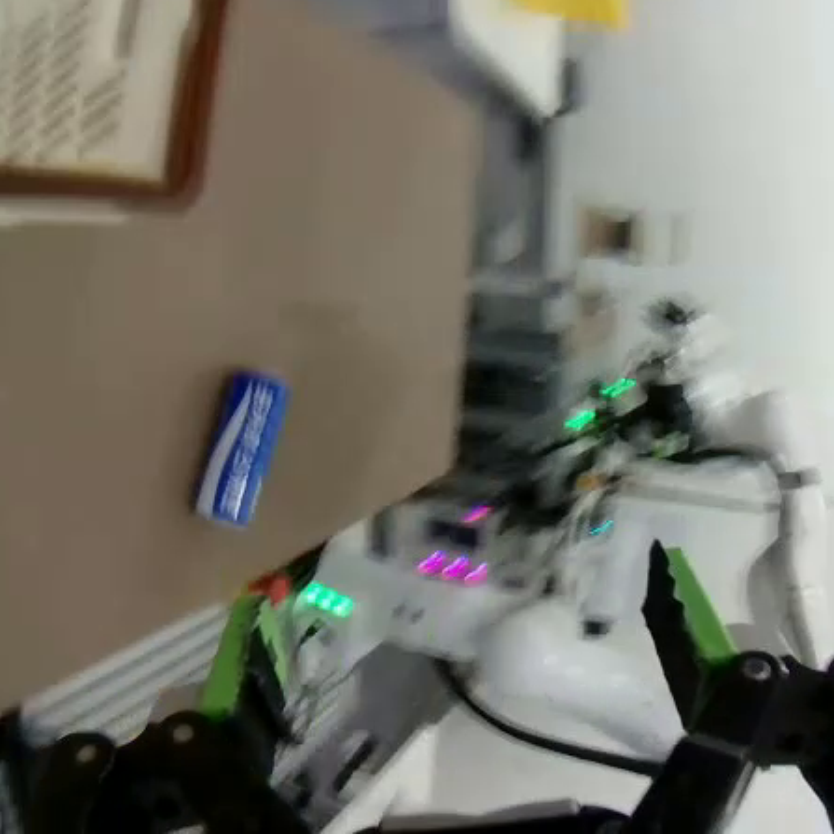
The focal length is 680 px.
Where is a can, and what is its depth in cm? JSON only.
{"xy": [241, 446], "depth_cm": 55.1}
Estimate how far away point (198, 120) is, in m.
0.242
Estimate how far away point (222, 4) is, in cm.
23.9
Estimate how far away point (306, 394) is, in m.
0.699
